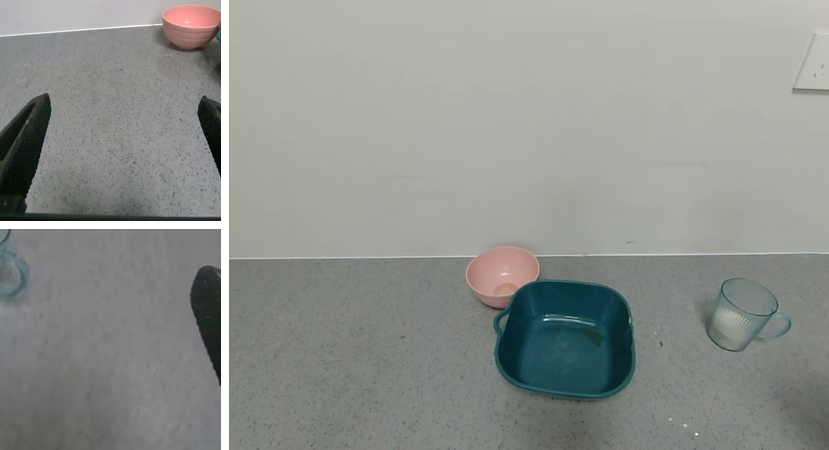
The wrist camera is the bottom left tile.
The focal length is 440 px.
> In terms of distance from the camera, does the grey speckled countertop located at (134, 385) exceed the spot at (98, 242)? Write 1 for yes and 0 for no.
0
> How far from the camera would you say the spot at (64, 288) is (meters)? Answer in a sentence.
In camera coordinates, the spot at (64, 288) has a depth of 0.520 meters.
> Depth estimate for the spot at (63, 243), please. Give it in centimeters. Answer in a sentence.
Seen from the camera, the spot at (63, 243) lies at a depth of 55.4 centimeters.
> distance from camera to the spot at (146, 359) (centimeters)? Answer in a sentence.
Relative to the camera, the spot at (146, 359) sits at a depth of 50.5 centimeters.
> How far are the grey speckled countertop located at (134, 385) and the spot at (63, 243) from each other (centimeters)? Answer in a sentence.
The distance of the grey speckled countertop located at (134, 385) from the spot at (63, 243) is about 19.8 centimeters.
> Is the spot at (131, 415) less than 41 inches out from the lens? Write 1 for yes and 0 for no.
1
